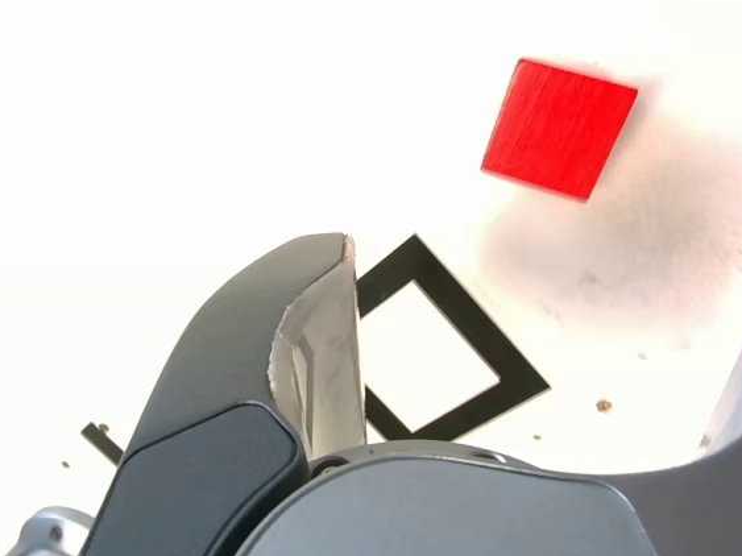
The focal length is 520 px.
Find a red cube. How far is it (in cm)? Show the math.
Location: (559, 127)
Edges: (540, 189), (578, 71)
Apparent span = sqrt((578 - 540)**2 + (189 - 71)**2) = 124 px
Real span ~ 4.0 cm
Distance from the camera = focal length * real span / apparent span = 520 * 4.0 / 124 = 16.8 cm
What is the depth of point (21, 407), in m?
0.38
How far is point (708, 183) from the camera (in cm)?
20.6
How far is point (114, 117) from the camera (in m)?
0.26
